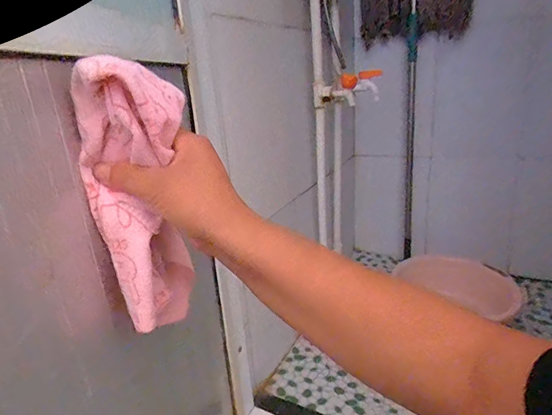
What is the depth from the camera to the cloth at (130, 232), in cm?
28.4
